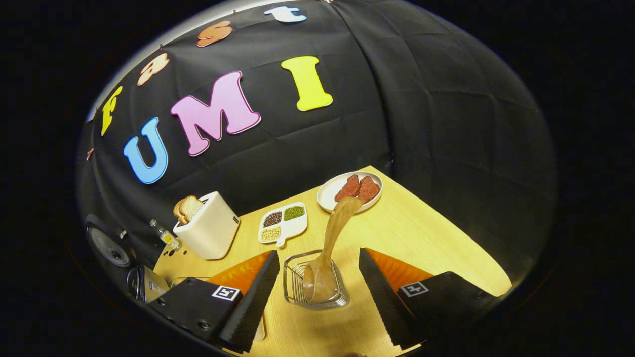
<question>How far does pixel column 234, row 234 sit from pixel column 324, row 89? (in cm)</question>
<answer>About 78.0 centimeters.</answer>
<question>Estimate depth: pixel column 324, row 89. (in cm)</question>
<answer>About 64.6 centimeters.</answer>
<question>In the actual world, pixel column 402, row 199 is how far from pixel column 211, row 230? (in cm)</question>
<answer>About 57.2 centimeters.</answer>
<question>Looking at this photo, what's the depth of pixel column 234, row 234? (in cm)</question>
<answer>About 48.7 centimeters.</answer>
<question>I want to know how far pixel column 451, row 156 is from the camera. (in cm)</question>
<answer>About 55.1 centimeters.</answer>
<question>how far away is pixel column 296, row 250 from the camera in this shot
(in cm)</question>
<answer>About 36.5 centimeters.</answer>
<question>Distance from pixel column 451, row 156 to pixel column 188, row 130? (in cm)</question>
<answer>About 117.5 centimeters.</answer>
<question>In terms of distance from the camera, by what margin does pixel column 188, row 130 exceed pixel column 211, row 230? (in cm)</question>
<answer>About 9.9 centimeters.</answer>
